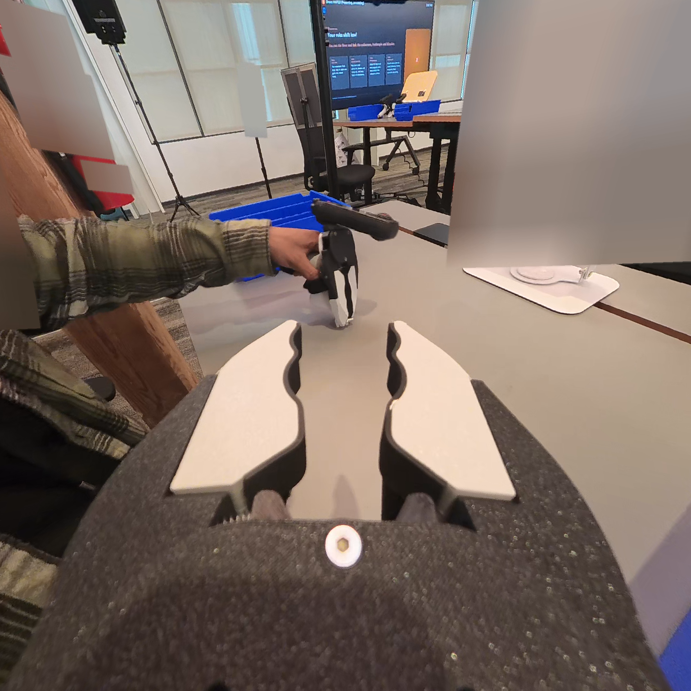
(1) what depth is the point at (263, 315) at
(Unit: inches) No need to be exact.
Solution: approximately 21 in
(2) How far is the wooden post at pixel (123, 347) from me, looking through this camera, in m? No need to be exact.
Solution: approximately 0.81 m
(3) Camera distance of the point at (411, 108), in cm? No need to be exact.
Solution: approximately 221 cm
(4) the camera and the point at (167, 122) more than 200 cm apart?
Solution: yep
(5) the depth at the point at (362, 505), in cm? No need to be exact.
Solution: approximately 27 cm
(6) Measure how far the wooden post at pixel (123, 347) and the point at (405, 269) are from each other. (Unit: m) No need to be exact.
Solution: approximately 0.79 m
